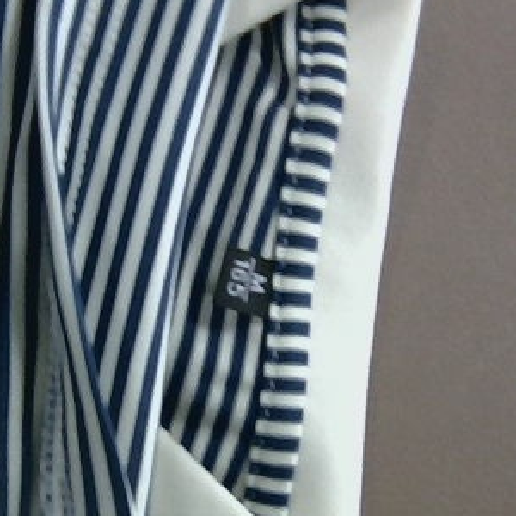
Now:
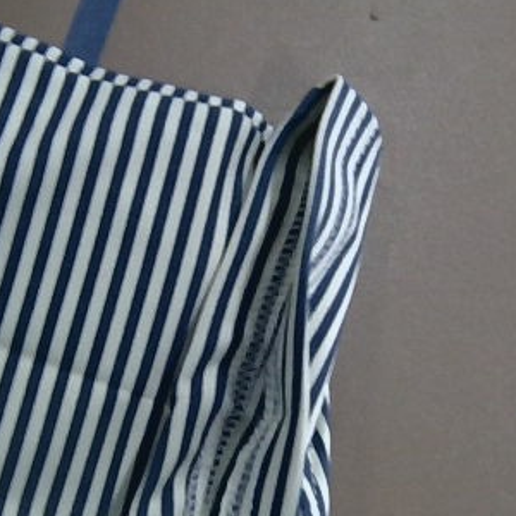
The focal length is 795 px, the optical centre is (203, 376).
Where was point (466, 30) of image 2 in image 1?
out of view
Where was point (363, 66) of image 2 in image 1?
out of view
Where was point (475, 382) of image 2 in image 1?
out of view
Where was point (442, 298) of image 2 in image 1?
out of view
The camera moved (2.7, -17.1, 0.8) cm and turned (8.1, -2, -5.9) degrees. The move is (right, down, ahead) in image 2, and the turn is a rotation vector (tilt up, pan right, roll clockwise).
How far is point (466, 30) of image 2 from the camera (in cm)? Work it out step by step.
In image 1: out of view, so can't triangulate
Depth ≈ 23.8 cm
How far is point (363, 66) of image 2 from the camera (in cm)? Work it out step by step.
In image 1: out of view, so can't triangulate
Depth ≈ 22.7 cm
